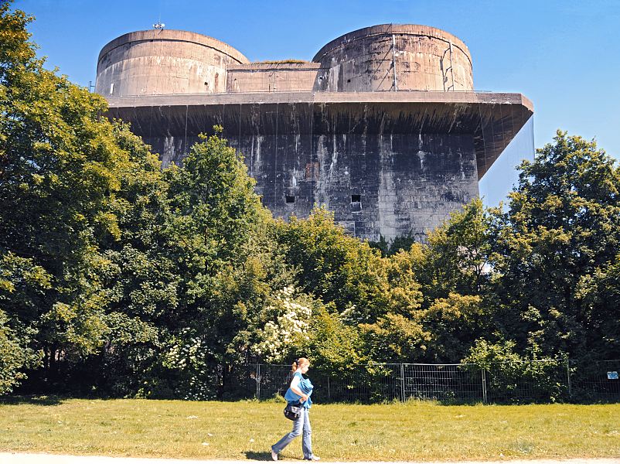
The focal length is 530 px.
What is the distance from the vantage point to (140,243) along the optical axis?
21.3 m

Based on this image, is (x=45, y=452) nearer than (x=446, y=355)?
Yes

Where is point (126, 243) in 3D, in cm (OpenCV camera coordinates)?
(-721, 47, 2095)

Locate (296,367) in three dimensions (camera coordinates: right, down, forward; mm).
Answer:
(-221, 2217, 8719)

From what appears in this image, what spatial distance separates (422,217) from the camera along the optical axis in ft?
118

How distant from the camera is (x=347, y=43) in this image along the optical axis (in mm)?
42094

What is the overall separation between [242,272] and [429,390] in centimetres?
835

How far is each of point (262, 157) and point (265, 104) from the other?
380 centimetres

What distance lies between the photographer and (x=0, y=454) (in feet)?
25.7

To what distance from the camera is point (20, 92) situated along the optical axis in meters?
15.7

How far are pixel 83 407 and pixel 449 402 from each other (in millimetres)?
11742

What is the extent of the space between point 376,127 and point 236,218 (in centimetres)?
1672

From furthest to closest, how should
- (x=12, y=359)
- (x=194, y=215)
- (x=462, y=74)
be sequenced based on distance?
(x=462, y=74)
(x=194, y=215)
(x=12, y=359)

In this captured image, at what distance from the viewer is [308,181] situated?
124 ft

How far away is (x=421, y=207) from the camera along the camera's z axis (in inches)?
1430

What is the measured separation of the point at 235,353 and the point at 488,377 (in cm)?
915

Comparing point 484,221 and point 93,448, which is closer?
point 93,448

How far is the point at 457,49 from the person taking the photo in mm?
41812

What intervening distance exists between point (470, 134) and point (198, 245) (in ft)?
79.0

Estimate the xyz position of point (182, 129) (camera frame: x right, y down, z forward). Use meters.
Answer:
(-9.20, -7.41, 38.62)

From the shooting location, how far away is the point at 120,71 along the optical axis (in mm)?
43219

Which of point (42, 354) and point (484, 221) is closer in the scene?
point (42, 354)

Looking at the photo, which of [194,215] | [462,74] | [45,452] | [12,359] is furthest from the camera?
[462,74]
